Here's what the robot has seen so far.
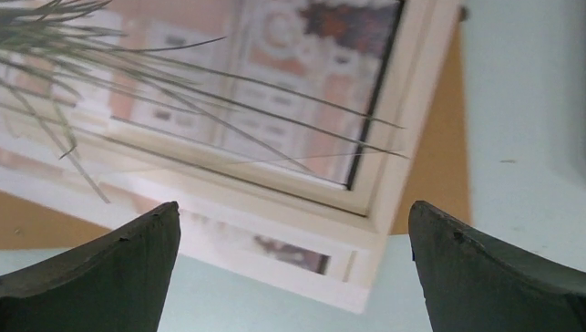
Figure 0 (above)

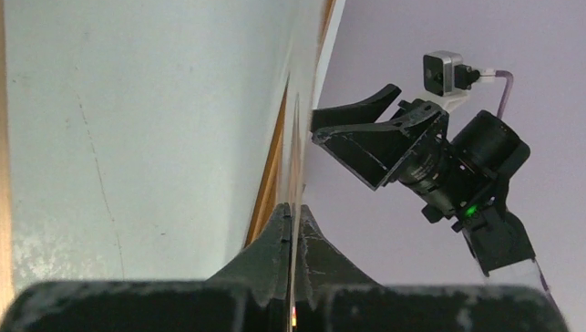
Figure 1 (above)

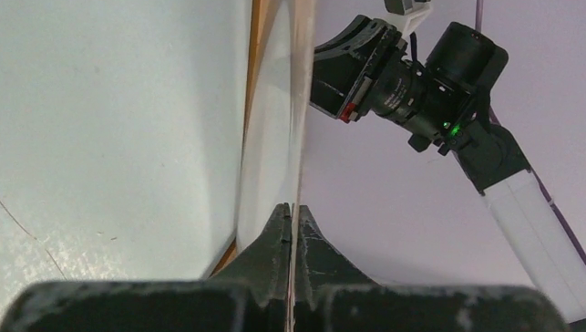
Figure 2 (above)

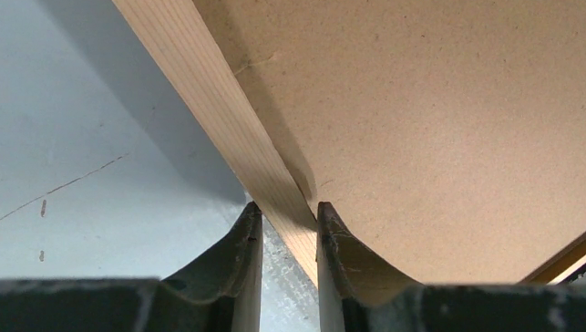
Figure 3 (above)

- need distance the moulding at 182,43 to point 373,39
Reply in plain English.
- My estimate is 6.6 centimeters.
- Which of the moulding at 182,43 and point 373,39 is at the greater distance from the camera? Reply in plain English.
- Point 373,39 is the more distant one.
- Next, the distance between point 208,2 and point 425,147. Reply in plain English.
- 11.3 centimeters
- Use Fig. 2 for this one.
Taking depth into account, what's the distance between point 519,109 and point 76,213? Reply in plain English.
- 61.0 centimeters or so.
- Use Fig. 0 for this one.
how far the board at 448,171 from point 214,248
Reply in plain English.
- Estimated: 13.9 centimeters.
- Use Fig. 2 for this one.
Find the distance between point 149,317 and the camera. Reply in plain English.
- Depth: 3.2 centimeters.
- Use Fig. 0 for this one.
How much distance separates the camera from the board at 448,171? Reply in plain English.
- Roughly 20.0 centimeters from the viewpoint.
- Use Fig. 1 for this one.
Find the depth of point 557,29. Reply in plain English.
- Maybe 51.2 centimeters.
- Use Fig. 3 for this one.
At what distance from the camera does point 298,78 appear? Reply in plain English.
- Maybe 13.2 centimeters.
